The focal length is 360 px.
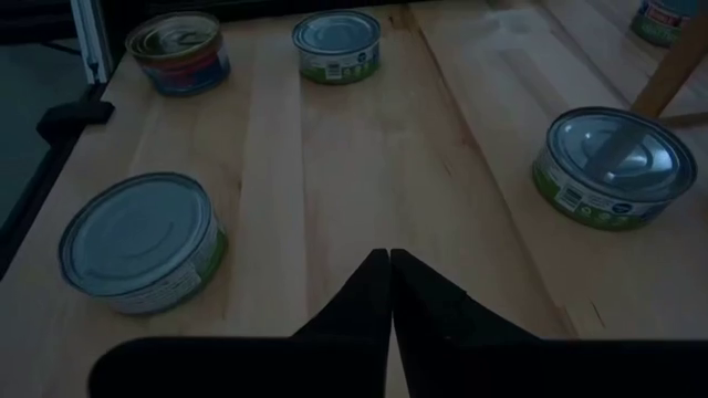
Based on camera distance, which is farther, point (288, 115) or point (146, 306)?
point (288, 115)

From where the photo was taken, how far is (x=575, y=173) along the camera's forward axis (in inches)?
8.64

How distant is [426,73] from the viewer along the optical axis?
0.347 meters

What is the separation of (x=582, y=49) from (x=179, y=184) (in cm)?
39.9

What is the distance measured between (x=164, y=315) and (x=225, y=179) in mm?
107

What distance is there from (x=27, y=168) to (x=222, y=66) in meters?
0.185

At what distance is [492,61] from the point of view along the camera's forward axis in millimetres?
355

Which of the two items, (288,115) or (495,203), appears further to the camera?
(288,115)

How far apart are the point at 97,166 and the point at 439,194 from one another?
273 mm

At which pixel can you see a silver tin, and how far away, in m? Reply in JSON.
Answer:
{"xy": [141, 239], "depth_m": 0.204}

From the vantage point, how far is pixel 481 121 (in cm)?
30.0

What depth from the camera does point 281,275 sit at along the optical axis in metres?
0.219

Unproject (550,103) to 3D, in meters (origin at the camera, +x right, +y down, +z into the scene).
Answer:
(0.170, -0.086, 0.310)

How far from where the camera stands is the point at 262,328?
0.199 metres

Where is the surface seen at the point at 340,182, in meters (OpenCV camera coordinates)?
(-0.011, -0.014, 0.265)

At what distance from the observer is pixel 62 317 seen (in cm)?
20.8

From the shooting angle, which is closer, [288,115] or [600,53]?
[288,115]

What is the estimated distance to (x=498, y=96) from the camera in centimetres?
32.0
